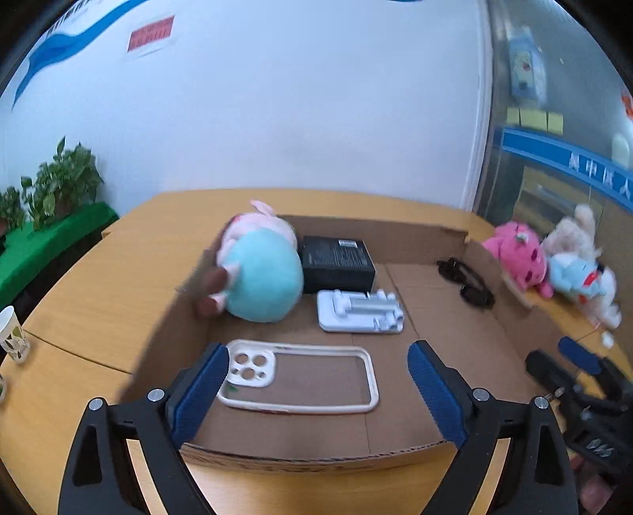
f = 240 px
Verify: the black carton at x=336, y=264 has smaller depth from the camera than the phone case at x=299, y=374. (Y/N)
Answer: N
In this picture, how far from the camera is the cardboard box at x=396, y=238 (centimeters)?
Answer: 42.3 cm.
How far away does the white moulded tray at x=360, y=315 sit from the point where this was shot (centimeters)?
Answer: It's about 29.5 cm away.
